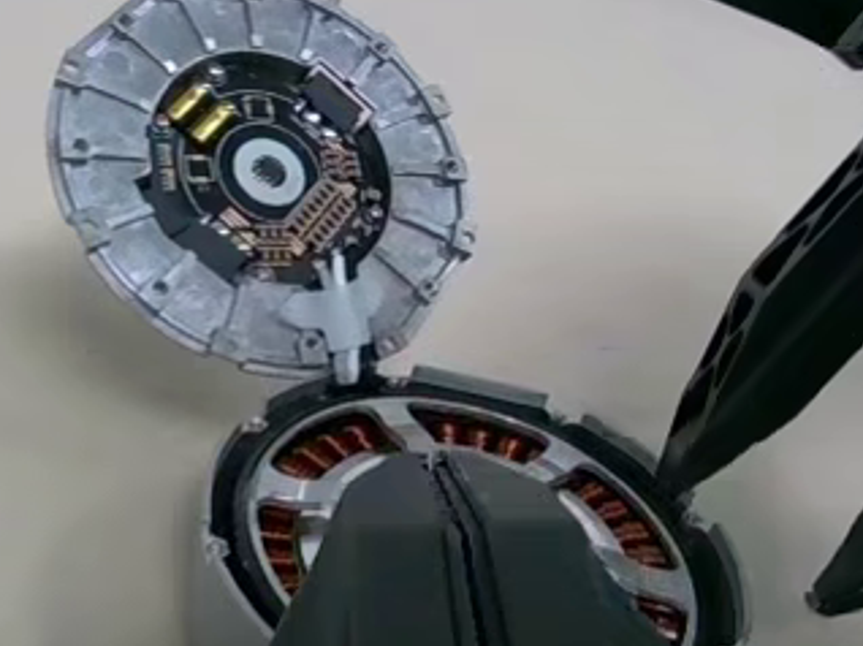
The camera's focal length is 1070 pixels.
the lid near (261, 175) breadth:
8.0 cm.
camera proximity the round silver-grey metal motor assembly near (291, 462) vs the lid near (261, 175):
The round silver-grey metal motor assembly.
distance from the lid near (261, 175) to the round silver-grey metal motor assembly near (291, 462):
6.4 cm.
